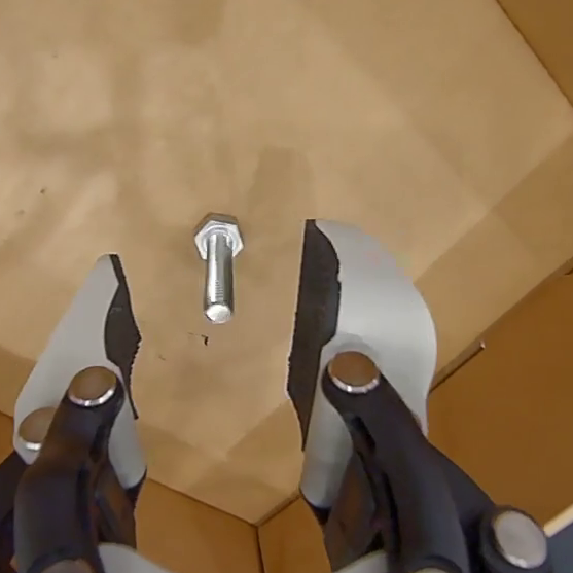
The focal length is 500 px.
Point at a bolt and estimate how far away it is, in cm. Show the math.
Location: (217, 265)
Endpoints: (216, 214), (228, 321)
Size in pixels = √((228 - 216)² + (321 - 214)²) = 108 px
Physical size ≈ 3.2 cm
Distance = focal length × physical size / size in pixels = 500 × 3.2 / 108 = 14.8 cm
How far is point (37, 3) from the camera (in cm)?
11.9
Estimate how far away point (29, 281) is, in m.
0.154
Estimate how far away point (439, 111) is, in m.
0.141
